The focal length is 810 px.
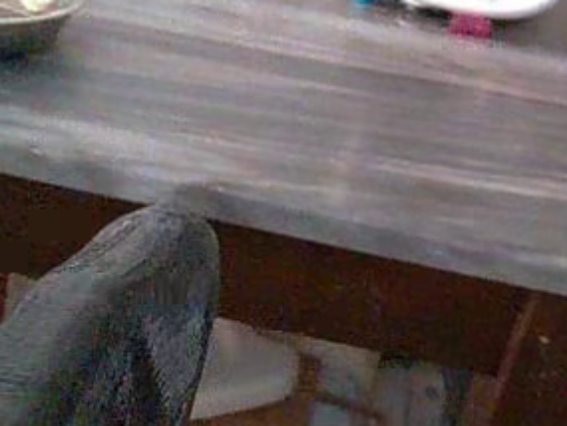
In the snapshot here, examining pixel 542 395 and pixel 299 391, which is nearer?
pixel 542 395

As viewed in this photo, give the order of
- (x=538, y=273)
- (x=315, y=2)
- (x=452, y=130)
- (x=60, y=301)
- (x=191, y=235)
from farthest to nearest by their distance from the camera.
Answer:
(x=315, y=2), (x=452, y=130), (x=538, y=273), (x=191, y=235), (x=60, y=301)

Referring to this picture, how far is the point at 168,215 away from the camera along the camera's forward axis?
3.77 inches

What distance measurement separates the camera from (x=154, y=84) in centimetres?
44.2

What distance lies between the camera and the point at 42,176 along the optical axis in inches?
14.46

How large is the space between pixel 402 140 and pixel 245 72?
108 mm

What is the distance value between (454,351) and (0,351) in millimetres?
353

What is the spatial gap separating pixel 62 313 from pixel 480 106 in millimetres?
468

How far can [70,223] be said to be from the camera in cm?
38.3

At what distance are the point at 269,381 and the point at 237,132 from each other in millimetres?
512

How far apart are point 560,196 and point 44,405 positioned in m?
0.380

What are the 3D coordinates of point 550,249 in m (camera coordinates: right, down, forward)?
(0.121, 0.017, 0.352)

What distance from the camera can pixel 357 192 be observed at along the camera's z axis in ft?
1.219

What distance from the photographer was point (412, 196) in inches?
14.84

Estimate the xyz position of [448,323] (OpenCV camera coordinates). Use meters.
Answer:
(0.081, 0.054, 0.387)

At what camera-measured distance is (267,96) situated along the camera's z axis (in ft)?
1.498

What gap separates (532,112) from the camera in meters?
0.524

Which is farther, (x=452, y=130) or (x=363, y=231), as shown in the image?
(x=452, y=130)

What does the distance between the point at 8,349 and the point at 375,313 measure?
0.330 meters

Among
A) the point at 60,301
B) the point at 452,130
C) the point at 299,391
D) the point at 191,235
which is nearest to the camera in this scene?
the point at 60,301

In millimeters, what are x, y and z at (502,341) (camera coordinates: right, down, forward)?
(110, 65, 393)

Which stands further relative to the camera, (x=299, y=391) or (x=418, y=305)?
(x=299, y=391)

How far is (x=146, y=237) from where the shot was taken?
89mm
